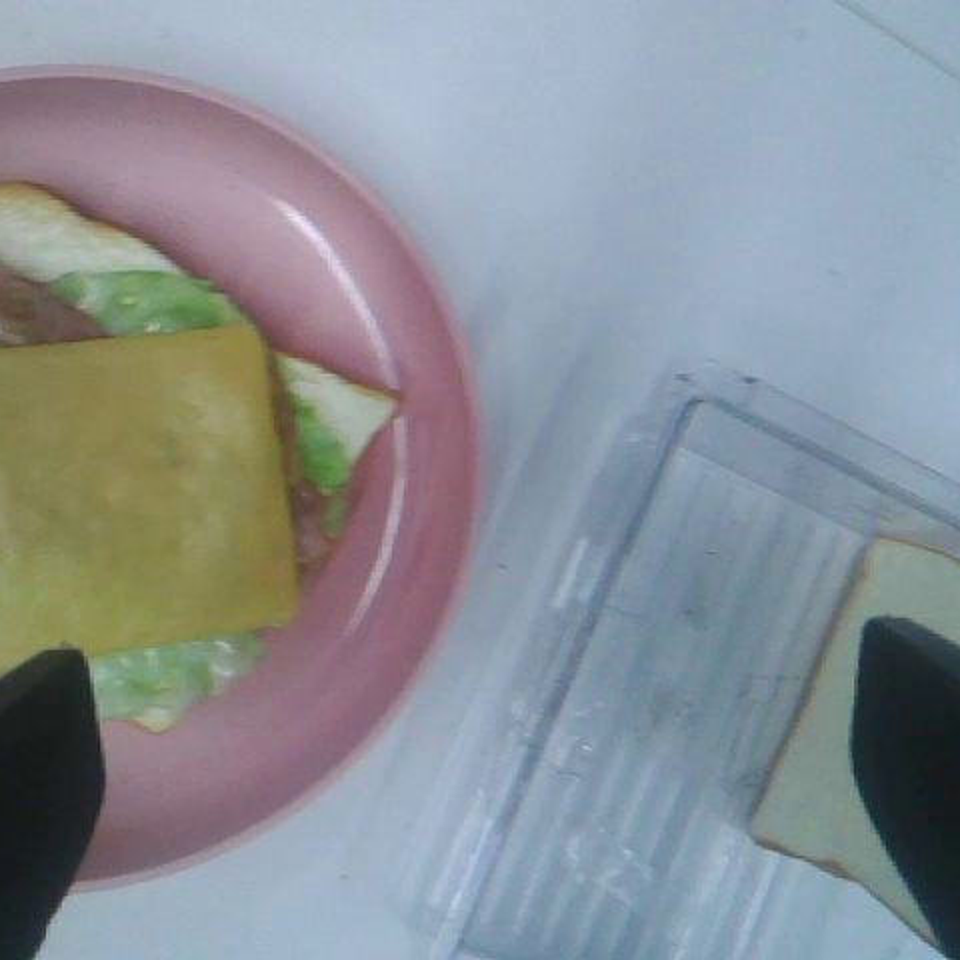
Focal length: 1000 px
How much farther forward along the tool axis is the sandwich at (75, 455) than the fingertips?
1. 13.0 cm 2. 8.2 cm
1. 13.0 cm
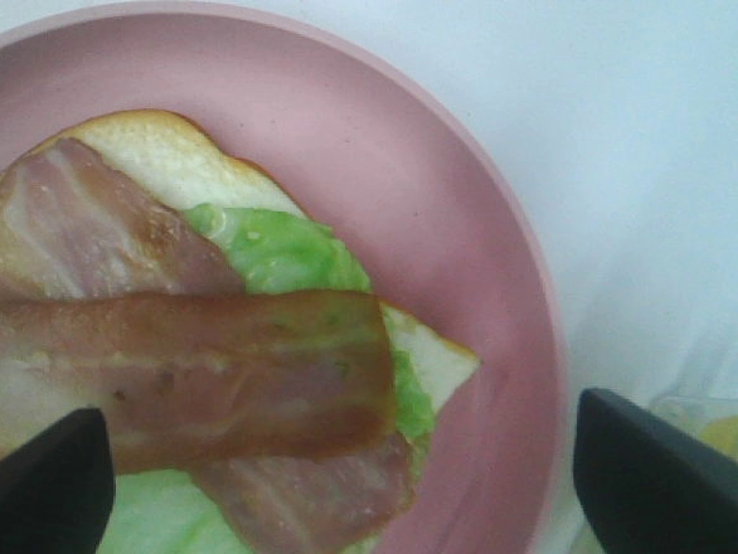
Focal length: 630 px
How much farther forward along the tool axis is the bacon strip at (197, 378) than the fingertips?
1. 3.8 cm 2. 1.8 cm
1. 3.8 cm
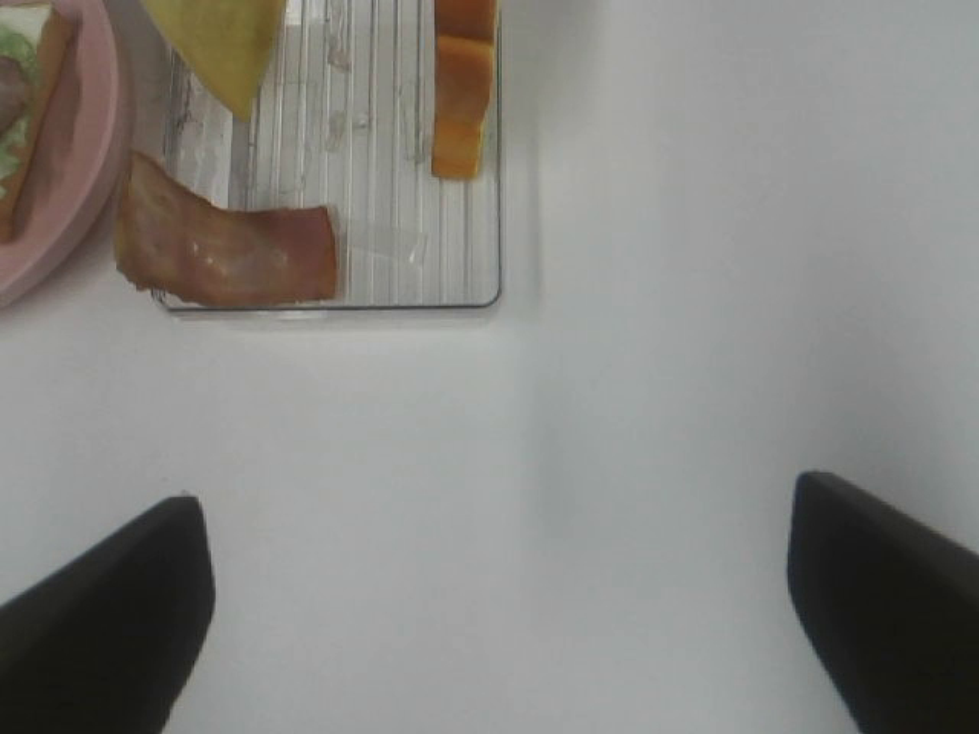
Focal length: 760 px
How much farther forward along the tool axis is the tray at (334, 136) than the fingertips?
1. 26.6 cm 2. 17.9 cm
1. 26.6 cm
